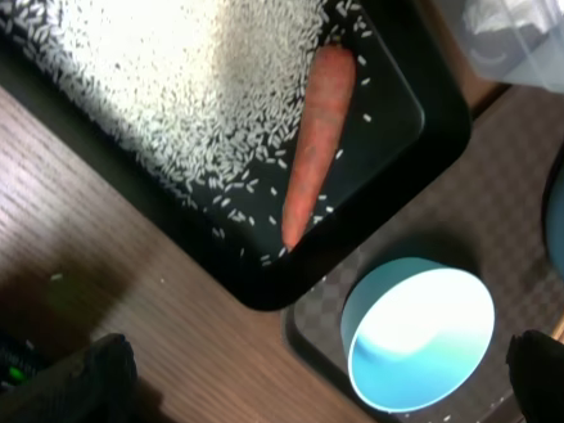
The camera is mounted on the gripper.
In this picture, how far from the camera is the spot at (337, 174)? Approx. 0.287 metres.
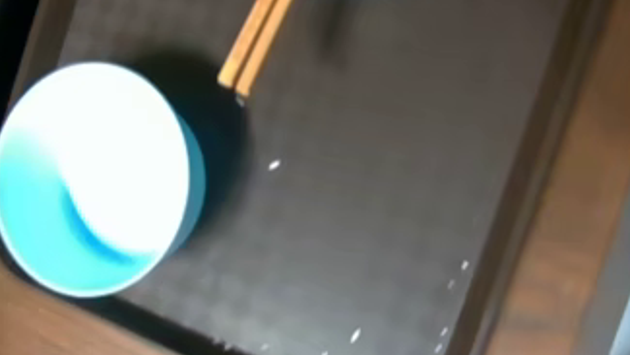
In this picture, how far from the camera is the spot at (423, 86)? Approx. 0.324 metres.
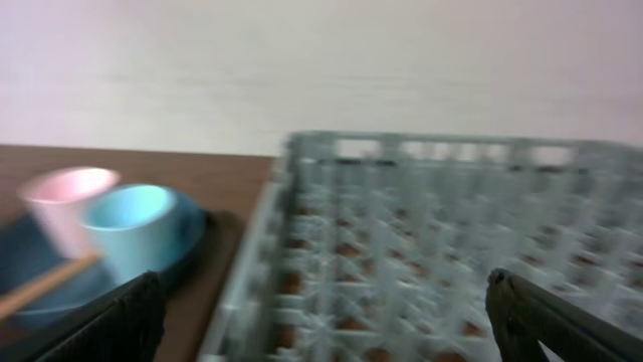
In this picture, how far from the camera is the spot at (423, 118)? Approx. 0.583 metres.
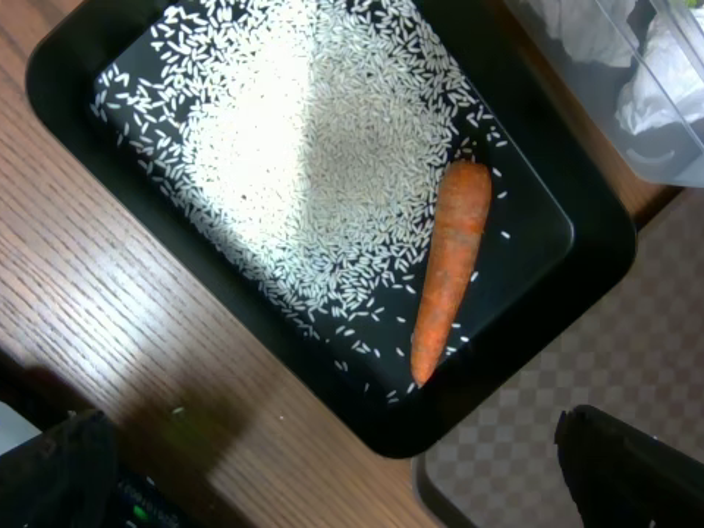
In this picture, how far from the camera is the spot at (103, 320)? Approx. 0.260 metres.
